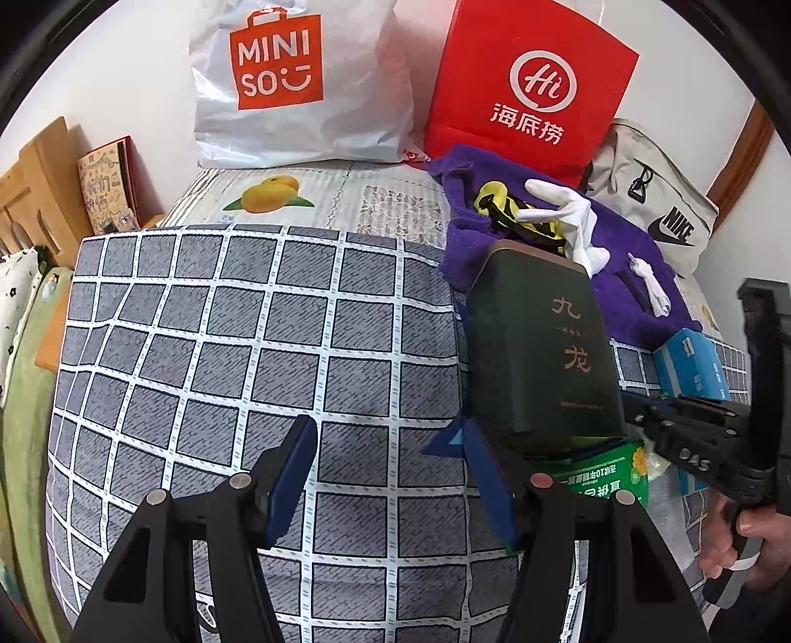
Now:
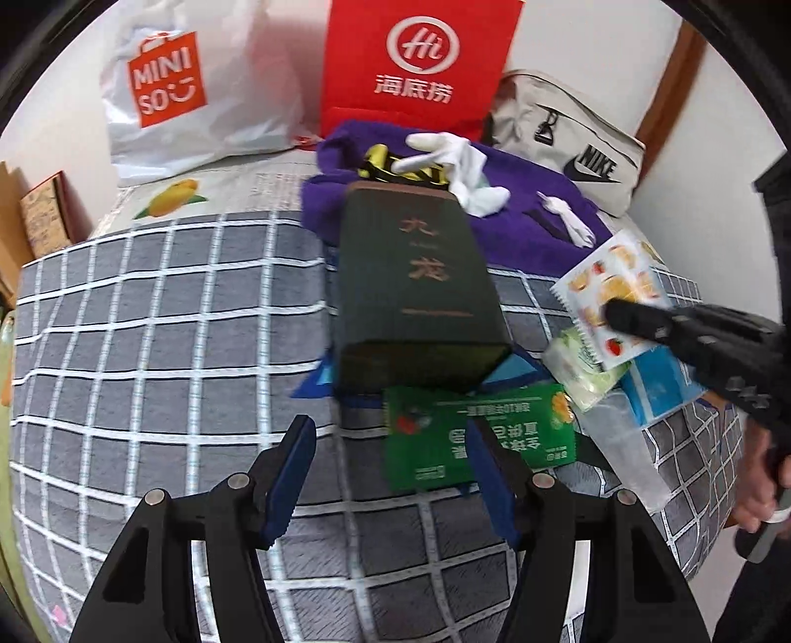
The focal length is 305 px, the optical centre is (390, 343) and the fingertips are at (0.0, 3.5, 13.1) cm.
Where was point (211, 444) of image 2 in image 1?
[332, 492]
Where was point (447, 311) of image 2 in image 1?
[589, 405]
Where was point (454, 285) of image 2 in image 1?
[593, 377]
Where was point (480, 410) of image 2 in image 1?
[577, 478]
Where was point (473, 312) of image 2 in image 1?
[606, 405]
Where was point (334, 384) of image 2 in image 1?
[464, 445]
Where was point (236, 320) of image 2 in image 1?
[363, 362]
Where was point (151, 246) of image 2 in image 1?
[255, 252]
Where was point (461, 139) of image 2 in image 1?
[582, 200]
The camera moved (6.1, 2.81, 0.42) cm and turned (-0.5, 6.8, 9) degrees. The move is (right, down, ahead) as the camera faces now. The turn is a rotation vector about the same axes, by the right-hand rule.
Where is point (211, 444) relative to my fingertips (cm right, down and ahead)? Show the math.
Same point in image 1: (332, 492)
Lens distortion: too large to triangulate
Depth ≈ 13.5 cm
Right of the camera ≈ -9.5 cm
Down from the camera ≈ 5.3 cm
Offset = (right, down, depth) - fingertips = (-9.5, 5.3, 13.5) - (0.0, 3.5, 13.1) = (-9.5, 1.8, 0.4) cm
Between the fingers? no
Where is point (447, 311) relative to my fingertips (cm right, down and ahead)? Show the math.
Same point in image 1: (589, 405)
Lens distortion: too large to triangulate
Depth ≈ 13.0 cm
Right of the camera = (x - centre x) · depth / focal length = (447 - 390) · 13.0 / 305 = 2.4 cm
Down from the camera = (y - centre y) · depth / focal length = (311 - 343) · 13.0 / 305 = -1.4 cm
Offset = (right, down, depth) - fingertips = (2.4, -1.4, 13.0) - (0.0, 3.5, 13.1) = (2.4, -4.9, -0.1) cm
Between the fingers? no
